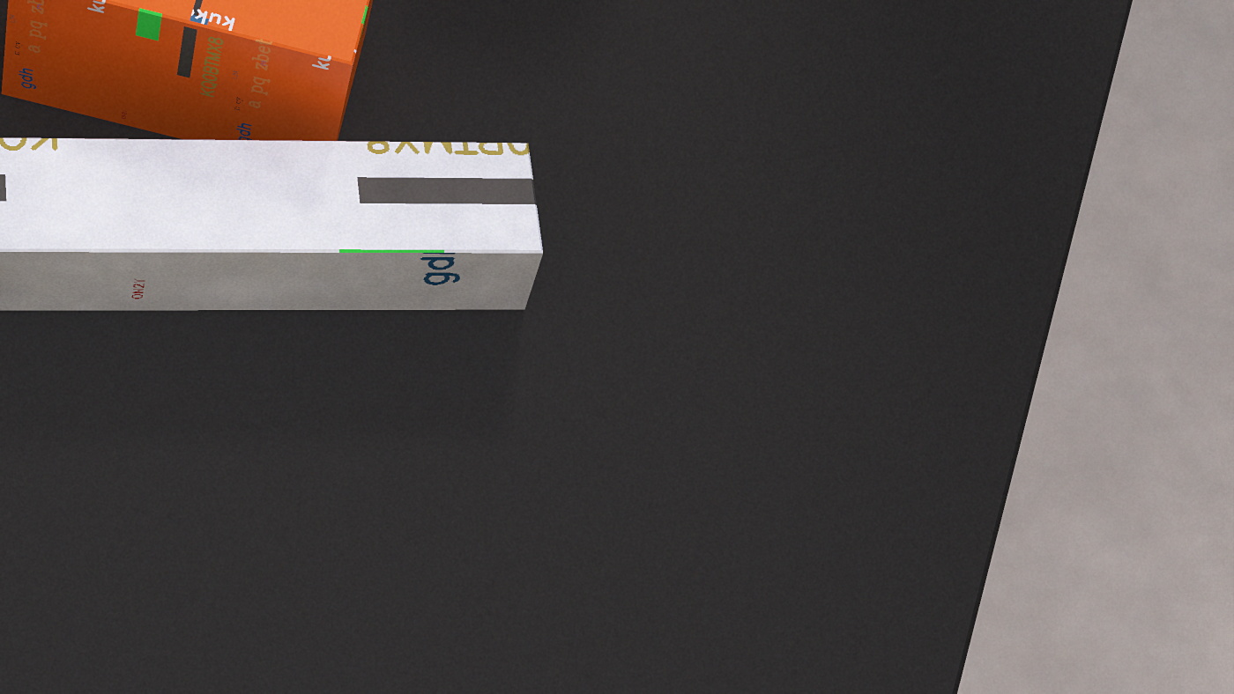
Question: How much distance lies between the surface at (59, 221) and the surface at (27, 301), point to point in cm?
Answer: 3.5

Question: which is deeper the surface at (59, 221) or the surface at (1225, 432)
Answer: surface at (1225, 432)

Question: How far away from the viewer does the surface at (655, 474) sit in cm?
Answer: 116.9

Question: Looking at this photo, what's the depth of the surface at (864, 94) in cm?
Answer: 127.7

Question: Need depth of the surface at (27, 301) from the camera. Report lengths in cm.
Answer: 114.8

